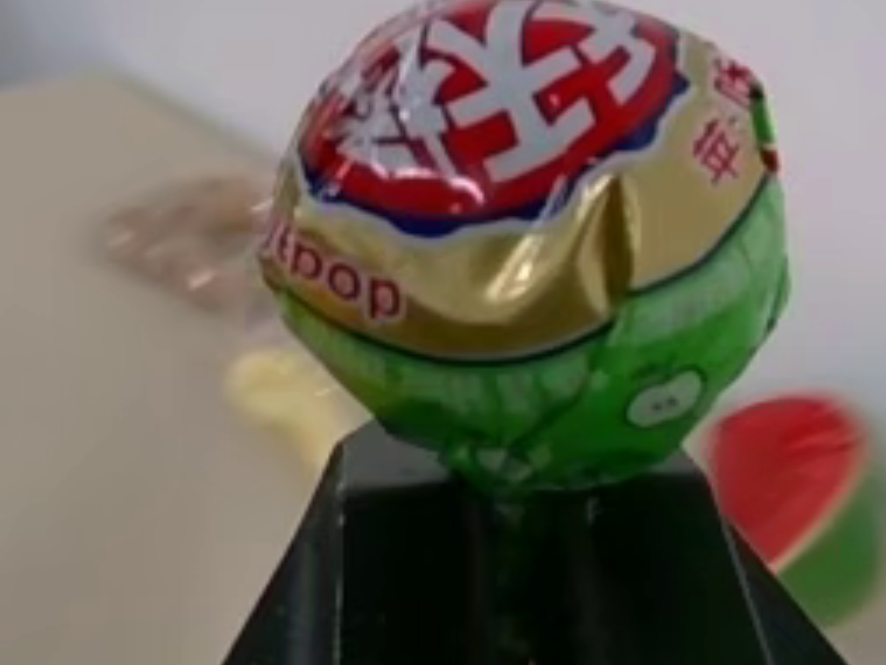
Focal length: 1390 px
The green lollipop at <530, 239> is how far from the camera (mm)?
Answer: ~67 mm
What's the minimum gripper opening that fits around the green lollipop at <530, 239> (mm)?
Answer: ~27 mm
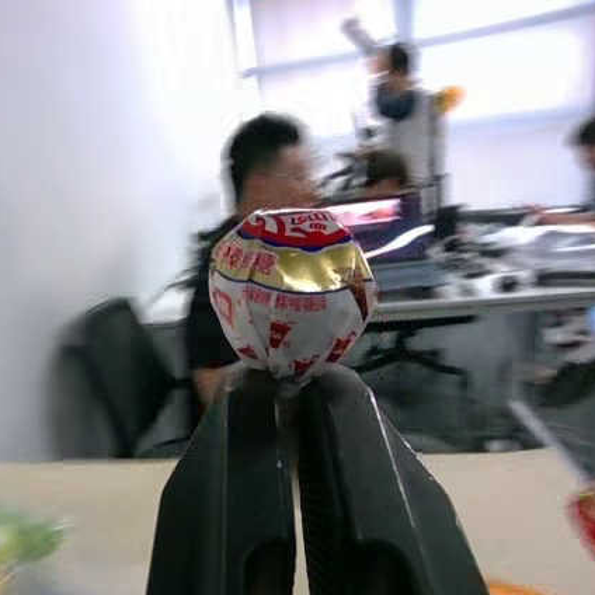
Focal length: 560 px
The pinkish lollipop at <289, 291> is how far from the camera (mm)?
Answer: ~82 mm
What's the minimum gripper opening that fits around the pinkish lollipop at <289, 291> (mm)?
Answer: ~25 mm
